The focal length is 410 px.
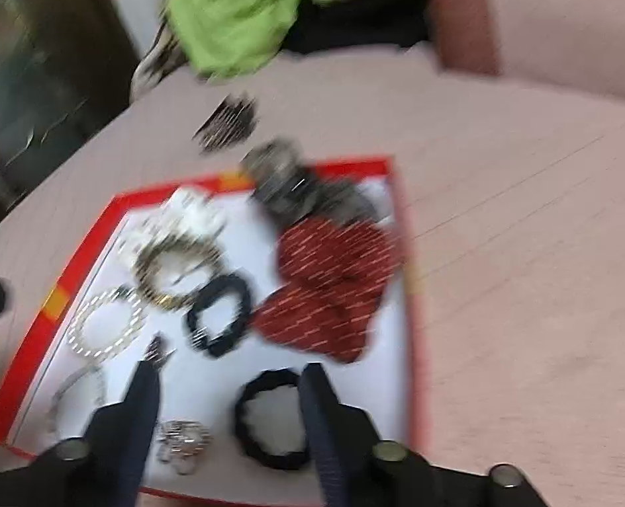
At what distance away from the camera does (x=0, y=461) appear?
19.7 centimetres

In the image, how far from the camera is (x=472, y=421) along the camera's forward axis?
189 millimetres

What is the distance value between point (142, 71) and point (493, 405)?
2.766 feet

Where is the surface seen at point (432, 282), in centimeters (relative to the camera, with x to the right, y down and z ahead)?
(8.1, 1.9, 26.3)

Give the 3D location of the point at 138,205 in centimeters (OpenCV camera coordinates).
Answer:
(-17.0, -4.9, 37.3)

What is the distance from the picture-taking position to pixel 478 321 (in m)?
0.235

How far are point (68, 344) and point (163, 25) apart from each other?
2.285 ft

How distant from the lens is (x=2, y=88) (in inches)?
27.36

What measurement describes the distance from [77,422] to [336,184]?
0.239 m

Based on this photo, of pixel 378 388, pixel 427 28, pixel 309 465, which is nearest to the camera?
pixel 309 465

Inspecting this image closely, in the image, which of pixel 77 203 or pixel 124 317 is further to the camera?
pixel 77 203

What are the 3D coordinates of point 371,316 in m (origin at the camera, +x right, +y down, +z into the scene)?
(0.031, 0.031, 0.205)

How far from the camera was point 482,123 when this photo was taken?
0.402 m

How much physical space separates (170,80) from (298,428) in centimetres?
71.4

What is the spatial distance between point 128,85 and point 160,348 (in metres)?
1.049

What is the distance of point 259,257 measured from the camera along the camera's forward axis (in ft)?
0.975

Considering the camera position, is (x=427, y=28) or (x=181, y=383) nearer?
(x=181, y=383)

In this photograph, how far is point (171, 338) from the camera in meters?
0.252

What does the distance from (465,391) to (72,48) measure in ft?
3.721

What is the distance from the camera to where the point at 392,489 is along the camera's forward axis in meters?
0.067

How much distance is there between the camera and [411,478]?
68mm

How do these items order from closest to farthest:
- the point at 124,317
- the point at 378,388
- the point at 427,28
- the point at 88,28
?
the point at 378,388
the point at 124,317
the point at 427,28
the point at 88,28
